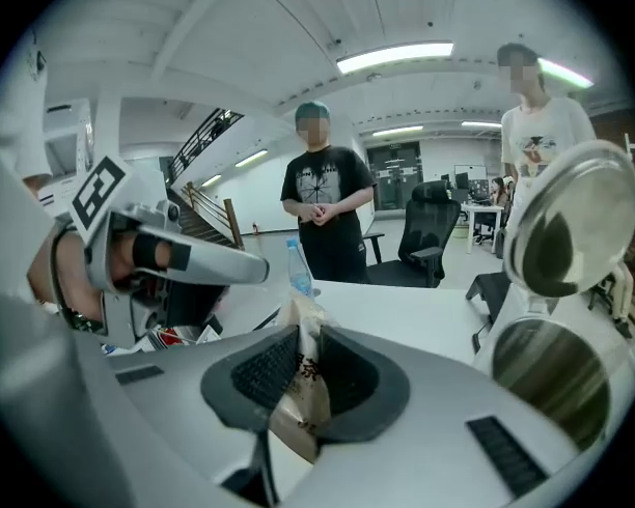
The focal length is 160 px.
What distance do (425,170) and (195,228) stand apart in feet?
23.041

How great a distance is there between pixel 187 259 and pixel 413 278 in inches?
52.32

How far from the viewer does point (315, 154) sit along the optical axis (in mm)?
801

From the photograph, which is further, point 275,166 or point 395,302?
point 275,166

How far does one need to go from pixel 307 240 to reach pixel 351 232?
263mm

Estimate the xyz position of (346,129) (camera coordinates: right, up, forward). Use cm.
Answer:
(64.7, 276.2, 287.3)

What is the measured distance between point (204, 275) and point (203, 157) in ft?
16.938

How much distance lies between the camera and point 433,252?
0.781 m

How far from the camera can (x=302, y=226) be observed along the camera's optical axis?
0.941 meters

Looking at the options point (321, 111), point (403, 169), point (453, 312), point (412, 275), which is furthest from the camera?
point (403, 169)

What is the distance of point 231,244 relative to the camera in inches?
146.72

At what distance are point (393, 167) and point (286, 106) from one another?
161.16 inches

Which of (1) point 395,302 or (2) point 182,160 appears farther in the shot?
(2) point 182,160

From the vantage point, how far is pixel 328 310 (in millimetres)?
472

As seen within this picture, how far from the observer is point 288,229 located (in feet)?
14.752

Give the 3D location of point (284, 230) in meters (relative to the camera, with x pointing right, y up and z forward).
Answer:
(-0.978, 0.700, 4.577)

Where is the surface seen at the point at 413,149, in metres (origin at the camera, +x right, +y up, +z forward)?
(3.178, 3.404, 4.097)

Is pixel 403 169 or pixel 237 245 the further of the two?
pixel 403 169

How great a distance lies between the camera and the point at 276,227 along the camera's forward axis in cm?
463.9

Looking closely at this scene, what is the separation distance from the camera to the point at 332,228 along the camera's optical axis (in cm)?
85.1

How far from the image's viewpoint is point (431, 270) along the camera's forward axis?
0.840m

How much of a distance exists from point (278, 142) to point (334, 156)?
3795mm

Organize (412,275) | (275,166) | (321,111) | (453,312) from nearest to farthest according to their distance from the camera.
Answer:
(453,312) → (321,111) → (412,275) → (275,166)
